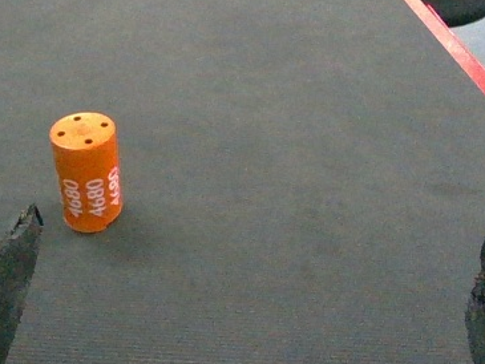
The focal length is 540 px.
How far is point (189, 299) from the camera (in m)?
0.350
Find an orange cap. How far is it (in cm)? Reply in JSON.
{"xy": [84, 144], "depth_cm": 35.9}
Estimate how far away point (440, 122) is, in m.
0.547
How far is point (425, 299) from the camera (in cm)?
35.3
